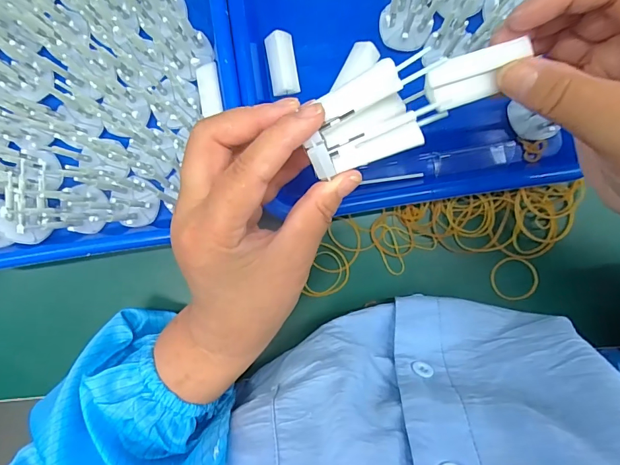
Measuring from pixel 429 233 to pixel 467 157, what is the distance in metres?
0.064

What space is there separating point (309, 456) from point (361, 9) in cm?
30.8

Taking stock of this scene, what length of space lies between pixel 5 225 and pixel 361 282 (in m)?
0.278

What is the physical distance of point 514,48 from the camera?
0.191 m

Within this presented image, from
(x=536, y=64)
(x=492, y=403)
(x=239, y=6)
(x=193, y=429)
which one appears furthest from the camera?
(x=239, y=6)

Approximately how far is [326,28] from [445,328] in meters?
0.243

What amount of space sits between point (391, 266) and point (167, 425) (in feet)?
0.628

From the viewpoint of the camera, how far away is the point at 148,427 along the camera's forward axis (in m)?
0.234

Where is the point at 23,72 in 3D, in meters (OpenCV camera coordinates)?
(-0.226, -0.126, 0.310)

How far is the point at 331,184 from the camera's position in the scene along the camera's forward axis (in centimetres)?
20.7

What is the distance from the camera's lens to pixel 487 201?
32.0cm

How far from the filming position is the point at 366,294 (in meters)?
0.325

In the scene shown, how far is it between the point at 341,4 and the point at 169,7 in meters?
0.135

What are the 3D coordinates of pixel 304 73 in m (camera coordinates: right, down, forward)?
(-0.005, -0.125, 0.325)

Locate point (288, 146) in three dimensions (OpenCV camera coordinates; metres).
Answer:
(-0.010, -0.038, 0.183)

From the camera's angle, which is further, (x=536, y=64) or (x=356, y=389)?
(x=356, y=389)

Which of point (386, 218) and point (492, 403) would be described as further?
point (386, 218)

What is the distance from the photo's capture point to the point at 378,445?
0.632 feet

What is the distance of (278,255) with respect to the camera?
0.201 m

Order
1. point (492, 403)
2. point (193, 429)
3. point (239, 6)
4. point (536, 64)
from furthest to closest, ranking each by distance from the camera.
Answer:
point (239, 6), point (193, 429), point (492, 403), point (536, 64)

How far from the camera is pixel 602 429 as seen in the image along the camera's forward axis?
191mm

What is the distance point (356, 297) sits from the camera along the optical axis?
325 millimetres
